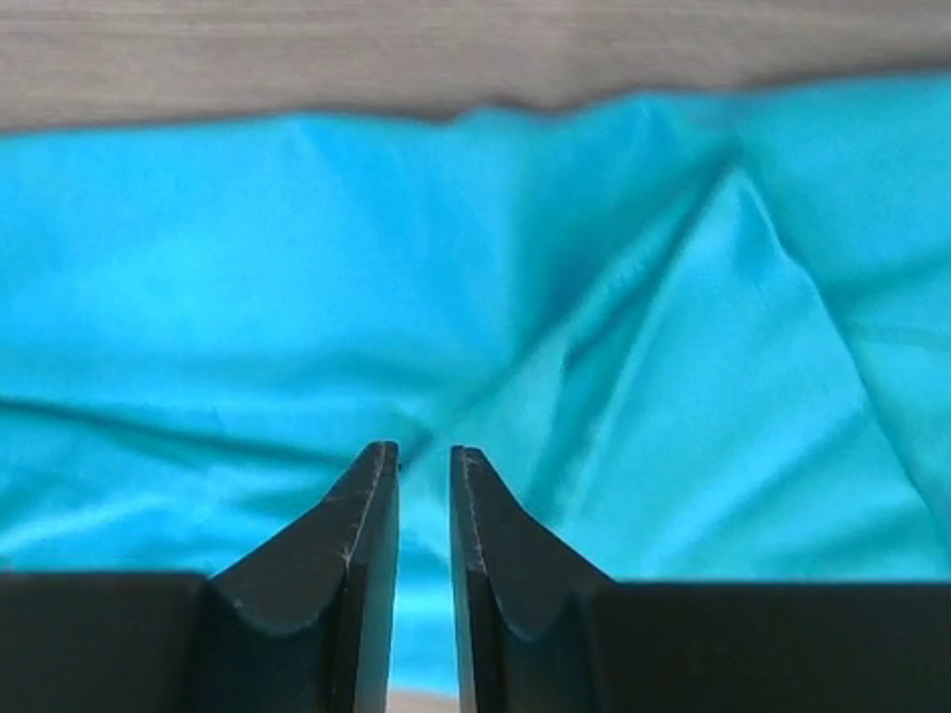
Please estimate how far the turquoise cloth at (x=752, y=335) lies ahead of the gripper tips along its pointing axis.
72 mm
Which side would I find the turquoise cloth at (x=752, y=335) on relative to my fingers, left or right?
Right
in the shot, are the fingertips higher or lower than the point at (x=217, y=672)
Higher
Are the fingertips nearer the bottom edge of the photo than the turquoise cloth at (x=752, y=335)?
Yes
